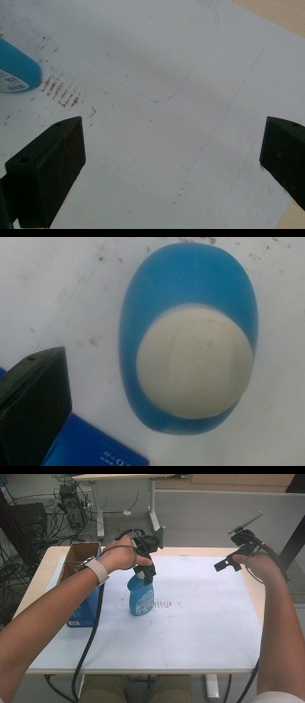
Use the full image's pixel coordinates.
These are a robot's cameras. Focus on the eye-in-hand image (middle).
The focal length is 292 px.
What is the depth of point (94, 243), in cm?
25.5
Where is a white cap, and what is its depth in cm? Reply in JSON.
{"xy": [194, 362], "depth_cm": 7.3}
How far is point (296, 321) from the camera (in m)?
0.276
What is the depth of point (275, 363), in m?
0.286
